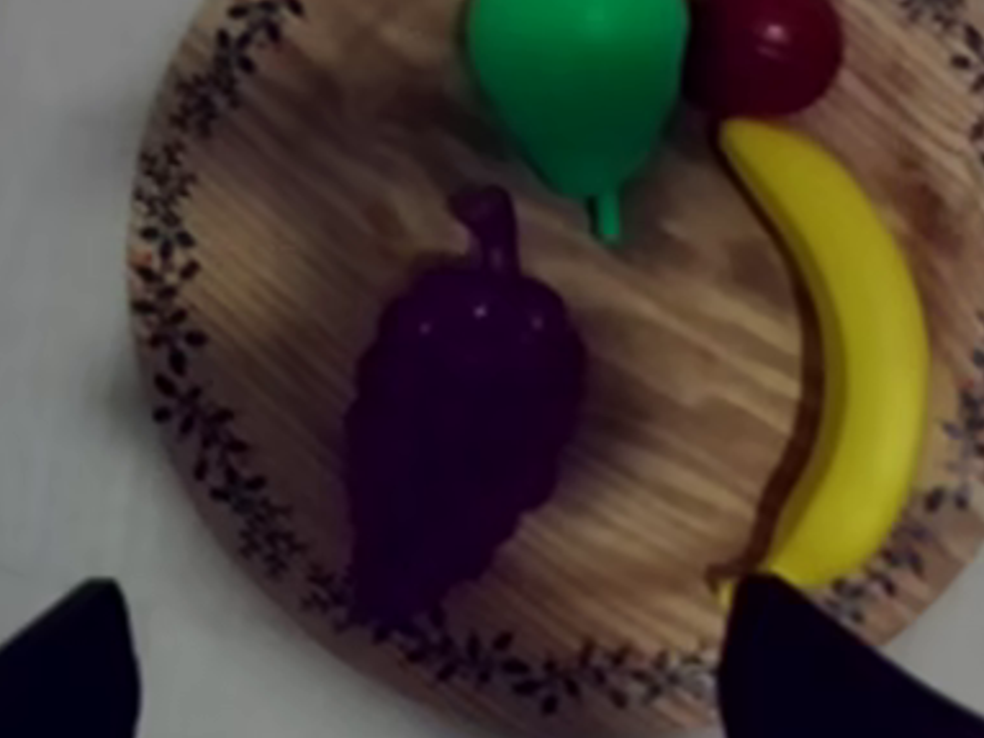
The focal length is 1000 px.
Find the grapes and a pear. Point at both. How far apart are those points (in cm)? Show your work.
Grapes: pixel (463, 433), depth ≈ 27.0 cm
Pear: pixel (574, 37), depth ≈ 24.8 cm
Gap across the image ≈ 10.7 cm
Depth gap = 27.0 - 24.8 = 2.2 cm
Straight-line distance = √(gap across the image² + depth gap²) = √(10.7² + 2.2²) = 10.9 cm
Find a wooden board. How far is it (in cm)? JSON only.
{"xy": [273, 147], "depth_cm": 30.8}
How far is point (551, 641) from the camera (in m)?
0.31
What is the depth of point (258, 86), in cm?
30.5
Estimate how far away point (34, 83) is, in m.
0.32
